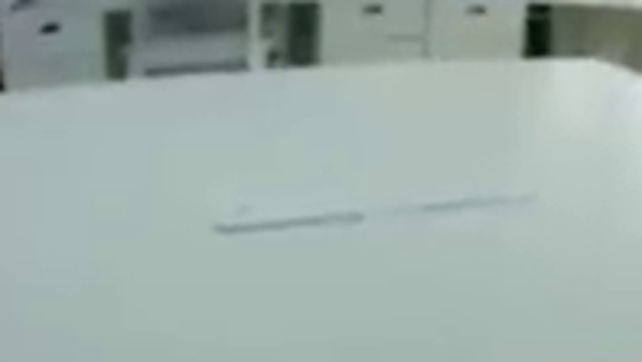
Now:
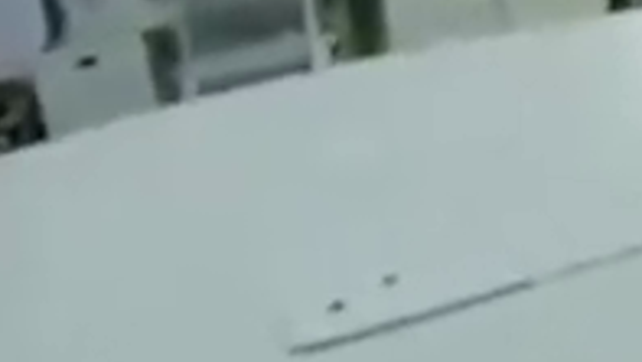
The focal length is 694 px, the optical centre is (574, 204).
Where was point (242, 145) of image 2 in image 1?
[193, 115]
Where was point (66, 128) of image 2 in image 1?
[20, 85]
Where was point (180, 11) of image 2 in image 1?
out of view
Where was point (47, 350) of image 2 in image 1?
[54, 217]
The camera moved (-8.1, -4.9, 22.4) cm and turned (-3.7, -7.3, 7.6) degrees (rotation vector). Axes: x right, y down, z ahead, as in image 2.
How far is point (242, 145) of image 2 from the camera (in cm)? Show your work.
In image 1: (193, 115)
Lens distortion: too large to triangulate
Depth by eye ≈ 58.5 cm
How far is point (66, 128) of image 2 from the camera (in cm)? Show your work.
In image 1: (20, 85)
Lens distortion: too large to triangulate
Depth by eye ≈ 168.0 cm
